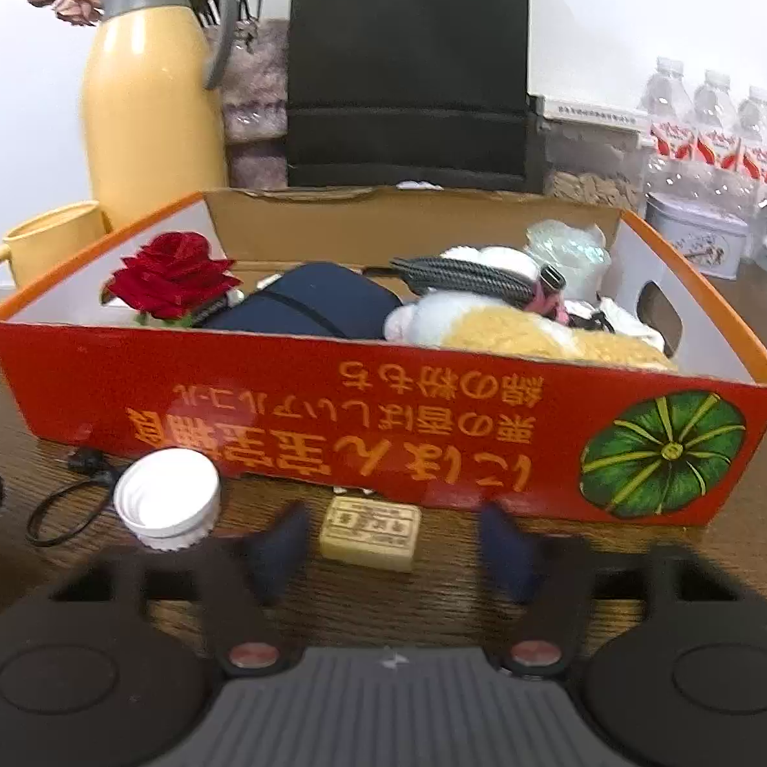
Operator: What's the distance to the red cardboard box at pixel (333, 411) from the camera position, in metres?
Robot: approx. 0.152 metres
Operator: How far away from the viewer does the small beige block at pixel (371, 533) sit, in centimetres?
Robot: approx. 15.3 centimetres
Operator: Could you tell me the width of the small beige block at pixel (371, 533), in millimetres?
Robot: approx. 33 millimetres
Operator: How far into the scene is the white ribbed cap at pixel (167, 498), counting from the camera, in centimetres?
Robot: approx. 15.8 centimetres
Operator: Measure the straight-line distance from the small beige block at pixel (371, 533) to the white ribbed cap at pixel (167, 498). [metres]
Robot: approx. 0.075 metres
